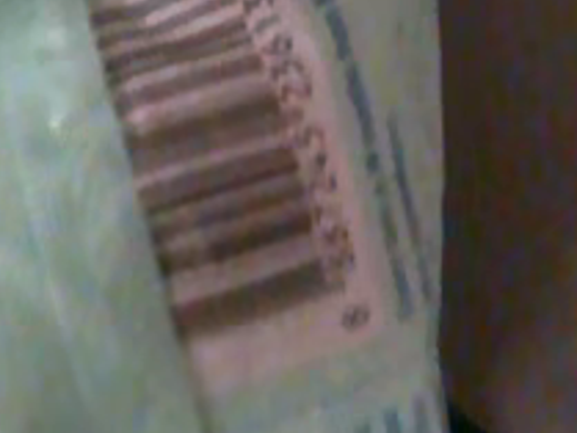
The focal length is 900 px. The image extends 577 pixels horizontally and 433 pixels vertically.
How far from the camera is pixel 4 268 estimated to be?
0.067m

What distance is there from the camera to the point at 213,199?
0.230ft

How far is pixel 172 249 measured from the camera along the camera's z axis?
70 millimetres

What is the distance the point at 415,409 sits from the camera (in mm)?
75

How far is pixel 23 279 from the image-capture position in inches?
2.66
